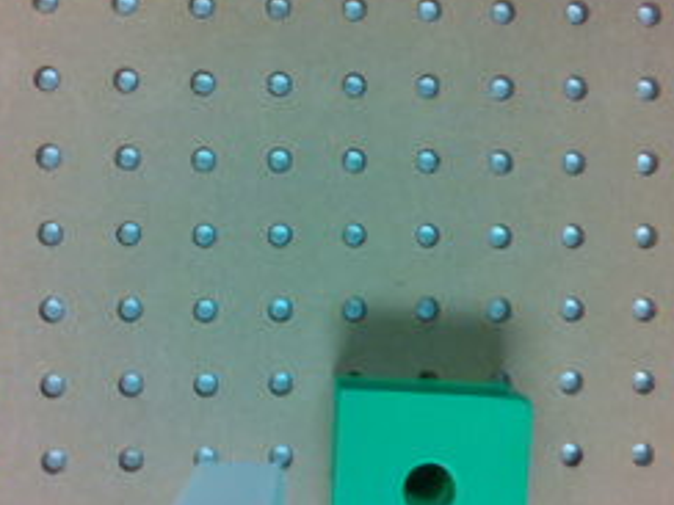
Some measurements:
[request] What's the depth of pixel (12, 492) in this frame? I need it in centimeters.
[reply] 27.7 cm
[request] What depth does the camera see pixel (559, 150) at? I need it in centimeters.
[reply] 28.9 cm
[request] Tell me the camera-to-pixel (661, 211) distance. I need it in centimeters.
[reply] 29.3 cm
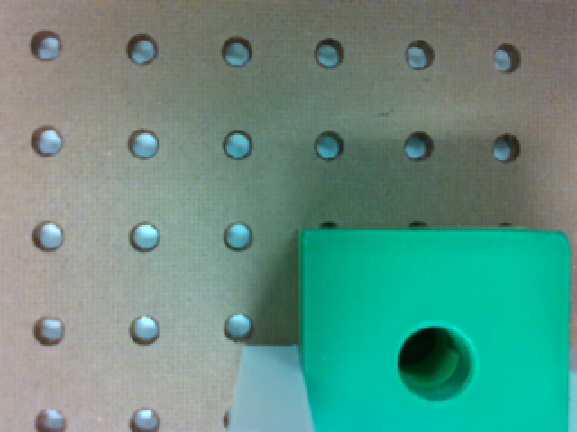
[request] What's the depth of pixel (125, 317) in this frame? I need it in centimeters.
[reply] 14.9 cm
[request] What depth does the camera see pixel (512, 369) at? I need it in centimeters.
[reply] 12.3 cm
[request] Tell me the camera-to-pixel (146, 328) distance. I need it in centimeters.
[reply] 15.0 cm
